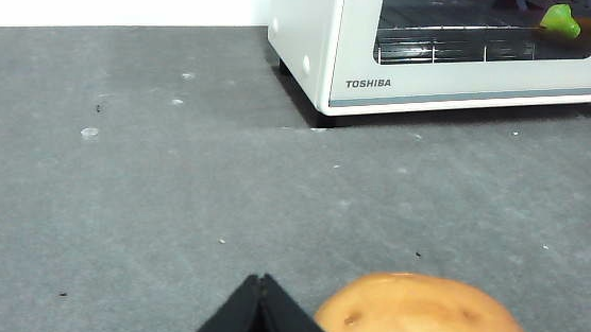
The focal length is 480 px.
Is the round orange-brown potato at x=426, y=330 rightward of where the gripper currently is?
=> Yes
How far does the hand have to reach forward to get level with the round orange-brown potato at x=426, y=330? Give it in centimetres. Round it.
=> Close to 5 centimetres.
